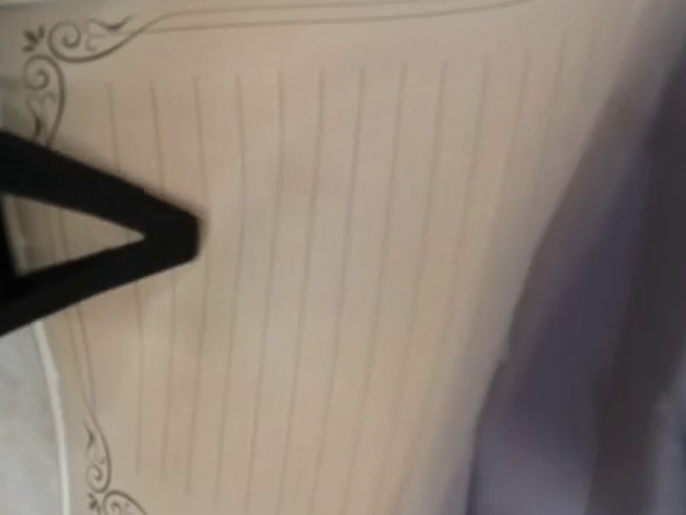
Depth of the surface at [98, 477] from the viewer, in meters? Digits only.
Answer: 0.233
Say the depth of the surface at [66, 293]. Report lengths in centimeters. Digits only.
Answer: 19.8
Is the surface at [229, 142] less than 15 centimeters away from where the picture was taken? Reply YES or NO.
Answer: NO
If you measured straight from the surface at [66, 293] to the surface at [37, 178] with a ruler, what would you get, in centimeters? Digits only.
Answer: 3.6
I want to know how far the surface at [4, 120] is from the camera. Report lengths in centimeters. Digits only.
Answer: 19.4
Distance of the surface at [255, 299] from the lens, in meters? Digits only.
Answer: 0.202
